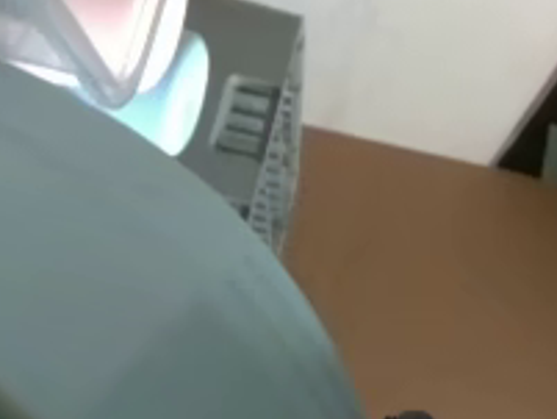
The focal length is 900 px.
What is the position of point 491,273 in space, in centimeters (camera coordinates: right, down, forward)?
(30.1, 8.9, 125.4)

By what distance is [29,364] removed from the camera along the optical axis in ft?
0.196

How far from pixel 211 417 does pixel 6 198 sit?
24mm

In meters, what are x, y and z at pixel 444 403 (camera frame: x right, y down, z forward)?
(0.224, 0.257, 1.209)

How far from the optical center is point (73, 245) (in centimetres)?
7.4

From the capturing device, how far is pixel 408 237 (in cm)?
126.5

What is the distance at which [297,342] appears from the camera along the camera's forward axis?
0.090m

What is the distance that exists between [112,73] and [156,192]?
0.147m

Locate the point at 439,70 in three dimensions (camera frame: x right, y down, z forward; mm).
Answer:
(185, -159, 1013)

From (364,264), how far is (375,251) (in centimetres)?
2.6

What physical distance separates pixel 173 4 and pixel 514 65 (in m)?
0.707

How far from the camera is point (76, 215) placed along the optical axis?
7.8cm

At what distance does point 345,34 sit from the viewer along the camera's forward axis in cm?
97.2

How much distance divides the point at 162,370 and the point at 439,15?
0.860 m

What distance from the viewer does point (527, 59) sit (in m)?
0.947

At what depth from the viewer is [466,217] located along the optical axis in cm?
127.3

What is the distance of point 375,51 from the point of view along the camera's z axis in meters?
0.997

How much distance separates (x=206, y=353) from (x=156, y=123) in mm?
317
